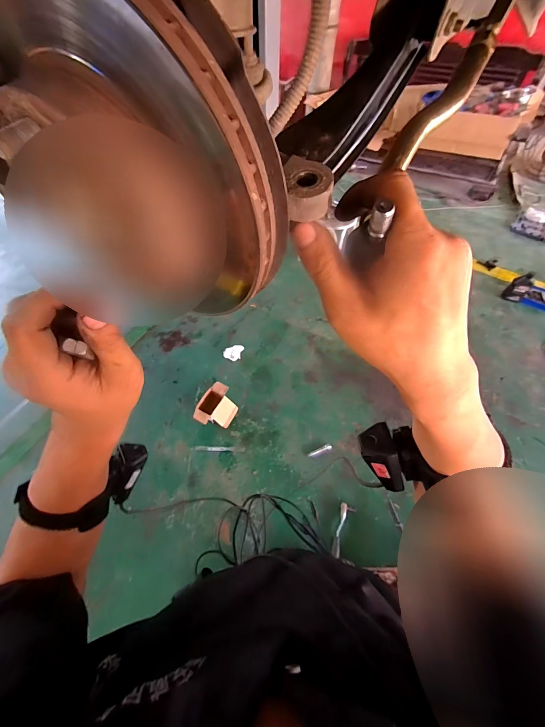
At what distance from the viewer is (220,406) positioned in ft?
5.164

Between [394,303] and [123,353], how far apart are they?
0.180 meters

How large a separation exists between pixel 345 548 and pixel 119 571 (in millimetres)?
886

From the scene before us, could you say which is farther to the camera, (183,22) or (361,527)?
(361,527)

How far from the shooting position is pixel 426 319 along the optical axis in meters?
0.182

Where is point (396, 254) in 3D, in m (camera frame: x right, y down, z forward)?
(0.069, -0.062, 0.176)

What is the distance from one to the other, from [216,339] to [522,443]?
176.1 cm

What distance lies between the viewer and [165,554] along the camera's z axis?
4.496ft

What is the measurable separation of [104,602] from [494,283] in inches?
105.01

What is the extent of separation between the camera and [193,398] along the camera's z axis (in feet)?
5.461

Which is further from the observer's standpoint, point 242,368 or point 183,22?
point 242,368

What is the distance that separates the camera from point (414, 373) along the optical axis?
0.650 feet

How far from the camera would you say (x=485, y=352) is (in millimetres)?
2082

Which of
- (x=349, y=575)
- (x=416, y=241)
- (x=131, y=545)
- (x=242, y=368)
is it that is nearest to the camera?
(x=416, y=241)

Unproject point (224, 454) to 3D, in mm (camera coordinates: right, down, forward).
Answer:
(-235, 423, 1534)

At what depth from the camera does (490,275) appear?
7.007 feet

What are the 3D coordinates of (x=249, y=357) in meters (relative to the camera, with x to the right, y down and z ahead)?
(-0.139, -0.048, 1.795)

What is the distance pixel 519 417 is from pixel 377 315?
2.049m

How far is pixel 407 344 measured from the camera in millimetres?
190

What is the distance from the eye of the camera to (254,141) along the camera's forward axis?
13.9cm

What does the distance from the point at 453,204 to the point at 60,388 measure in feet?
9.439

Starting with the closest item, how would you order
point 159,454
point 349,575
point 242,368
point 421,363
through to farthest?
point 421,363 < point 349,575 < point 159,454 < point 242,368

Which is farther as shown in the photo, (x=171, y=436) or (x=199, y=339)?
(x=199, y=339)
